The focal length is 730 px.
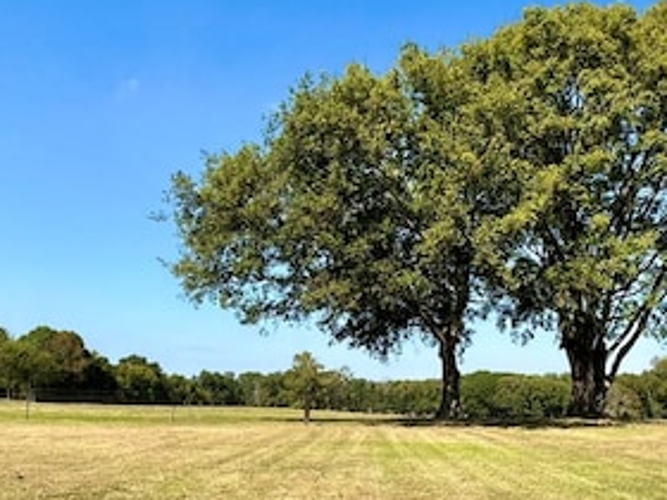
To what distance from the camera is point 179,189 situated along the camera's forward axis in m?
27.2

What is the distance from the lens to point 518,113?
874 inches

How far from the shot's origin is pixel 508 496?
805 cm

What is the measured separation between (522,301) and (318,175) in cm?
817

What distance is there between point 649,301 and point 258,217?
508 inches

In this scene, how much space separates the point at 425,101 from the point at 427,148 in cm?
300

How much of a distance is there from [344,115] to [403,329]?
27.5ft

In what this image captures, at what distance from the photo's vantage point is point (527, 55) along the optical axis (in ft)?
79.2

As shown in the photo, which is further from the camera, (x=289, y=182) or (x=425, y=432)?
(x=289, y=182)

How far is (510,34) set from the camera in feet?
80.9

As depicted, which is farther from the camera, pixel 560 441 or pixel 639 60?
pixel 639 60

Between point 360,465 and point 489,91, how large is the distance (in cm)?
1495

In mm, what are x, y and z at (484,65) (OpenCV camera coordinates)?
(5209, -6170, 25254)

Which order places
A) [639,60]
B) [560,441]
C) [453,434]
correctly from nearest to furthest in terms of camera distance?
[560,441]
[453,434]
[639,60]

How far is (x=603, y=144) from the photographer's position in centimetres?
2204

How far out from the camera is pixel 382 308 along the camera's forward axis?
1007 inches

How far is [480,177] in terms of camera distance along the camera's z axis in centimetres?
2184

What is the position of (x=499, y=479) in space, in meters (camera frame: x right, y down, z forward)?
(2.25, 3.11, 9.42)

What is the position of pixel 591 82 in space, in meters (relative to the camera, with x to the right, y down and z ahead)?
(7.67, -4.87, 21.69)

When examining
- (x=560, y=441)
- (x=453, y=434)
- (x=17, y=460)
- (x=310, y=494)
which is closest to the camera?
(x=310, y=494)

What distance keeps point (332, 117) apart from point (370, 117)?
1397mm

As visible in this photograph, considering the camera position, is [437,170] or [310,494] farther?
[437,170]

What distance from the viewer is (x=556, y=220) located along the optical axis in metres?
22.4
